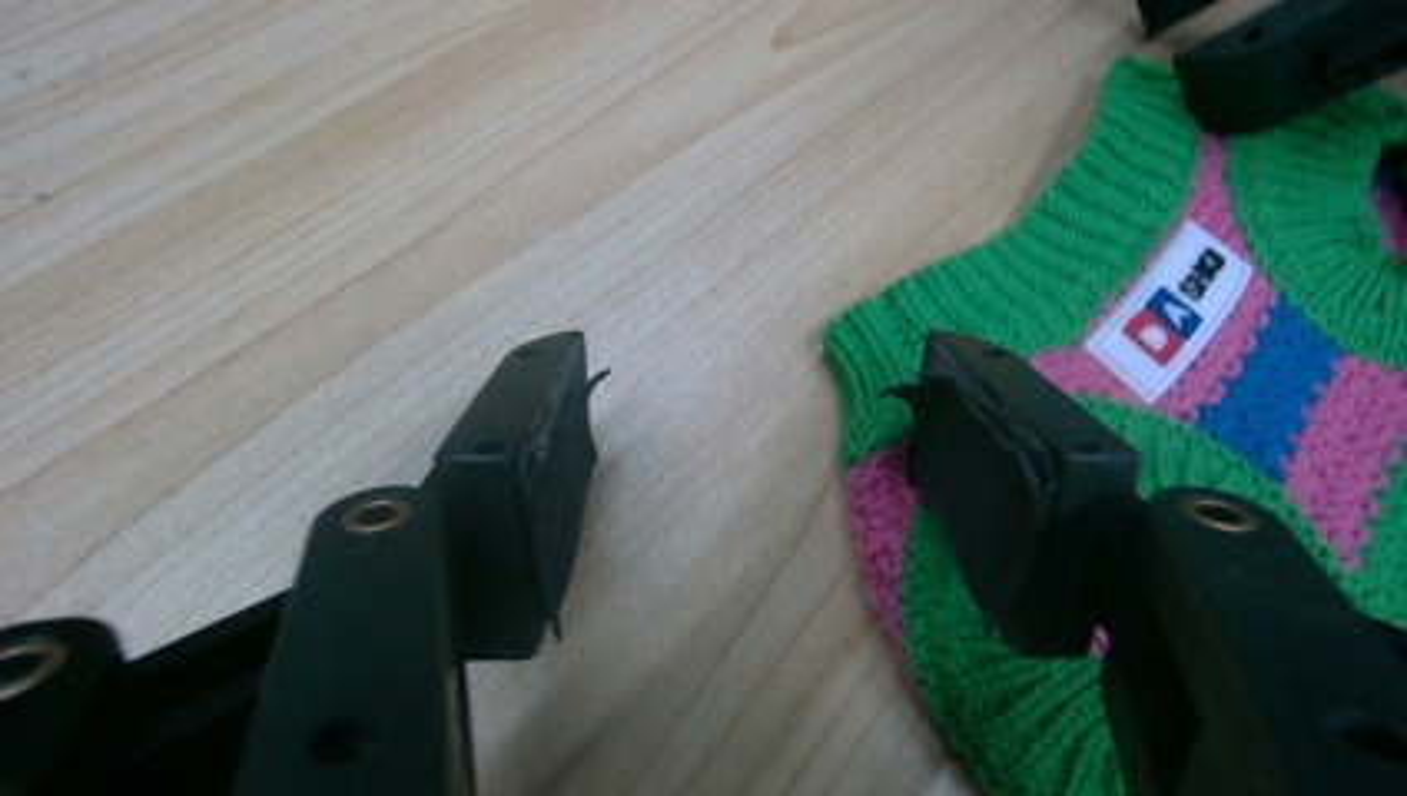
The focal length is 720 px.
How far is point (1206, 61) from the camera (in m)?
0.140
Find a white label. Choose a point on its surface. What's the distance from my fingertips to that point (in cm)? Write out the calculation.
Where the fingertips would meet: at (768, 411), depth: about 11.2 cm
White label: at (1156, 333), depth: about 12.4 cm
Ahead = object depth - fingertip depth = 12.4 - 11.2 = 1.2 cm
Right of the fingertips: about 6.8 cm
Down from the fingertips: about -1.3 cm
Distance = sqrt(ahead^2 + right^2 + down^2) = sqrt(1.2^2 + 6.8^2 + (-1.3)^2) = 7.0 cm
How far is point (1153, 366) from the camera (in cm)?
12.0
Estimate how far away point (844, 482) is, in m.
0.112
